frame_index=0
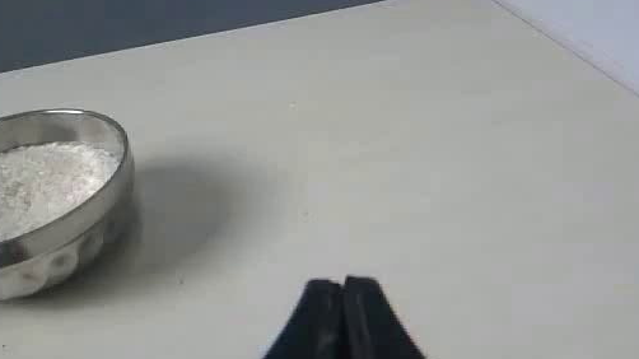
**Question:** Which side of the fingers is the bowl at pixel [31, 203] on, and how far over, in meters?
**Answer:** 0.193 to the left

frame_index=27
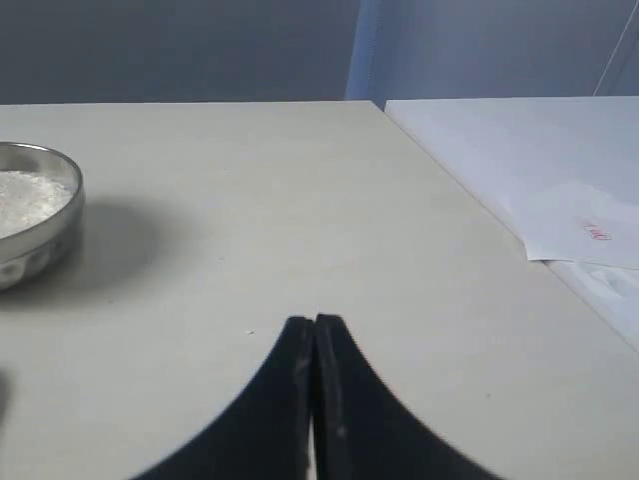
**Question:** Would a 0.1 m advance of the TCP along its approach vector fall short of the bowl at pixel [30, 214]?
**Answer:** yep

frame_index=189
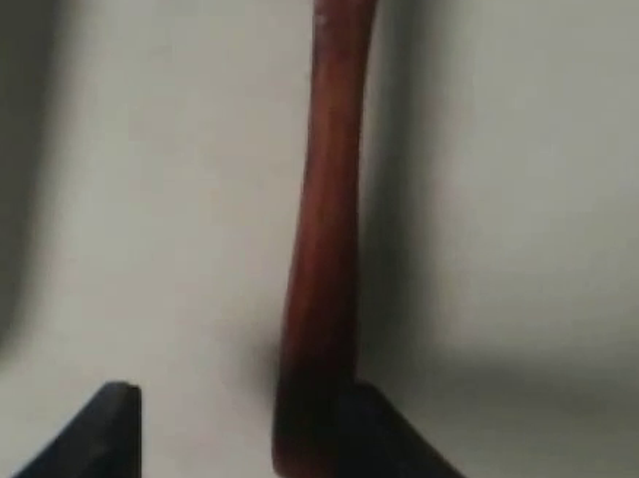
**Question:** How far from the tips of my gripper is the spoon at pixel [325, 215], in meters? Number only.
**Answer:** 0.039

